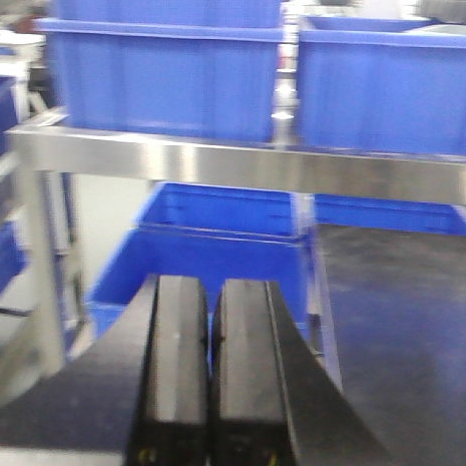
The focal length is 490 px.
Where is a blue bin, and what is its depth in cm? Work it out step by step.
Position in the image: (174, 80)
Endpoints: (57, 75), (273, 85)
Size in pixels = √((273 - 57)² + (85 - 75)²) = 216 px
Real size ≈ 31.4 cm
Distance from the camera = focal length · real size / size in pixels = 490 · 31.4 / 216 = 71.2 cm
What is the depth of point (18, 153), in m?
0.740
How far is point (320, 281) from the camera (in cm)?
57.1
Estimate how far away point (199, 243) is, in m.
1.201
